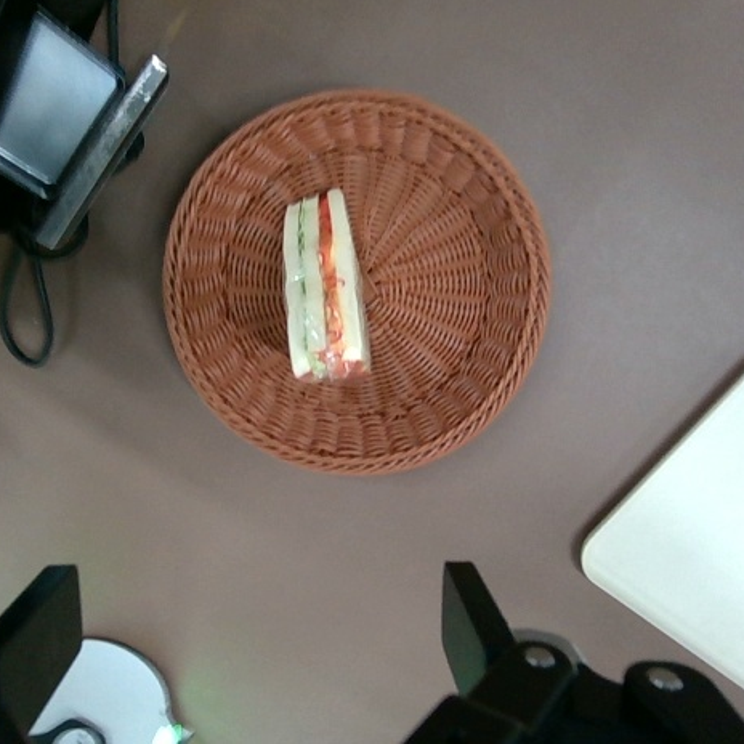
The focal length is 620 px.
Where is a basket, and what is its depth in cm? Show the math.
Position in the image: (467, 262)
Edges: (163, 264), (548, 299)
Span in the image = sqrt((548 - 163)**2 + (299 - 264)**2) = 387 px
Actual span ~ 29.3 cm
Depth = focal length * actual span / span in the image = 620 * 29.3 / 387 = 46.9 cm
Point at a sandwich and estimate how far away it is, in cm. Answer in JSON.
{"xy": [324, 286], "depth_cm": 43.5}
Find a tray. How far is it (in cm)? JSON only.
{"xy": [739, 537], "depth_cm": 56.1}
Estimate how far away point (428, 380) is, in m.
0.531
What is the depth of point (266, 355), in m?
0.537
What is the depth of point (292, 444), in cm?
51.6
